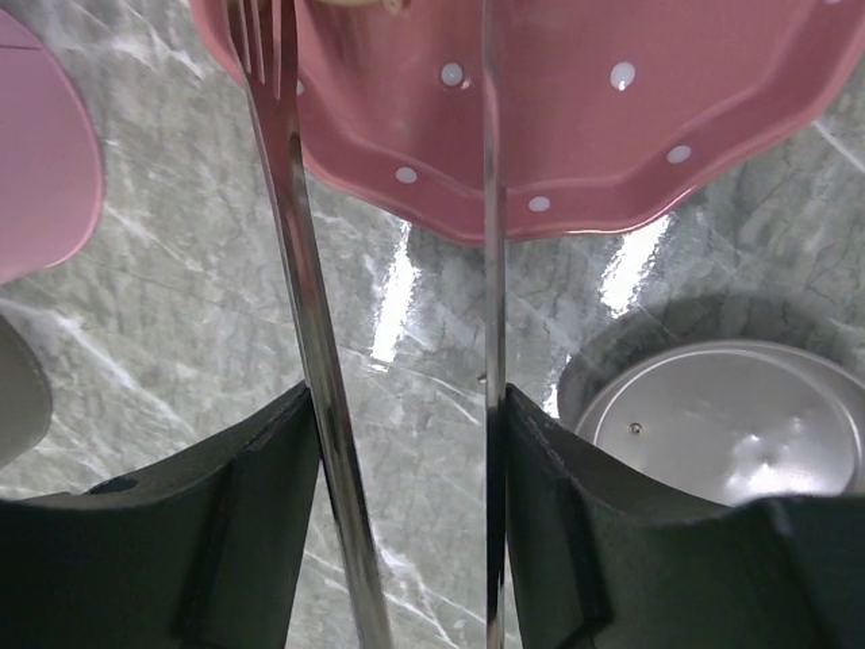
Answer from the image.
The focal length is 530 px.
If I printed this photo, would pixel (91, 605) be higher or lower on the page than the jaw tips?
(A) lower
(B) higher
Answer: A
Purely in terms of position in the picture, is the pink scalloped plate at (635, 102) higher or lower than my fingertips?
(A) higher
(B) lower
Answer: A
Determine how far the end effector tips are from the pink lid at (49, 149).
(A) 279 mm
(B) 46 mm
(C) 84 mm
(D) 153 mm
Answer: D
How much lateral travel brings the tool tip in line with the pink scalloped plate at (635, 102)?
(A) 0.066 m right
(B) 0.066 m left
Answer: A
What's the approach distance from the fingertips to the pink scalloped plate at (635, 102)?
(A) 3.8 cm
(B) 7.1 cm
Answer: B
